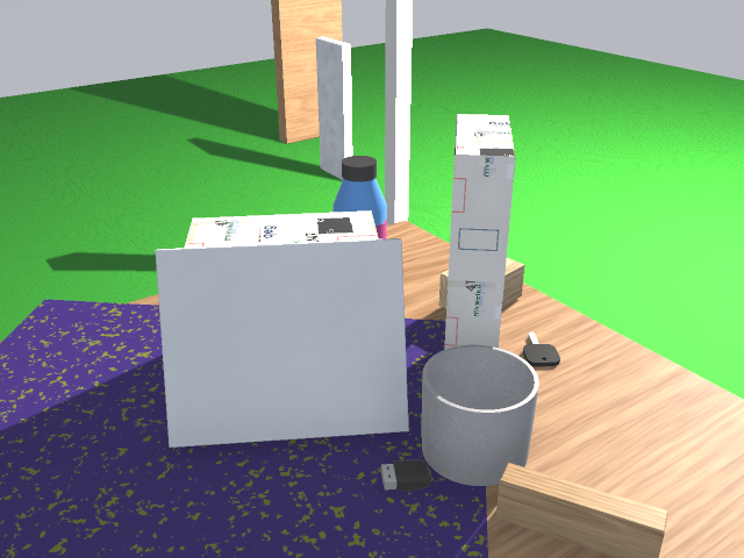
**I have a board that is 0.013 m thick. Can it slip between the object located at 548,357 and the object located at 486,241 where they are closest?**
yes

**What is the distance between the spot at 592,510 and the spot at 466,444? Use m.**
0.081 m

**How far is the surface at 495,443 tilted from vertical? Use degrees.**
1 degree

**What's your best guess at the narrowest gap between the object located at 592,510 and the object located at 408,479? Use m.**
0.044 m

